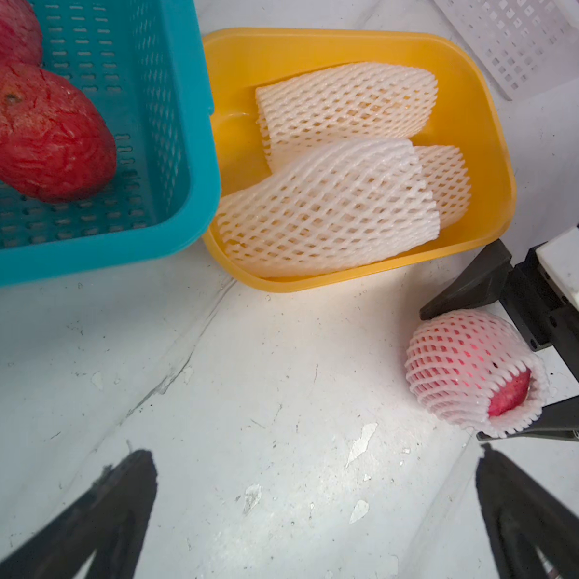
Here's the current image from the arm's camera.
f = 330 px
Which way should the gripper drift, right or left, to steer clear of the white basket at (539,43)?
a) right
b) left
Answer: b)
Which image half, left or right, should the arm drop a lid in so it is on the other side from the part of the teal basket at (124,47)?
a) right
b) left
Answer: a)
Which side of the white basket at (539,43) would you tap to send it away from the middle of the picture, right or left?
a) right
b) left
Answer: b)
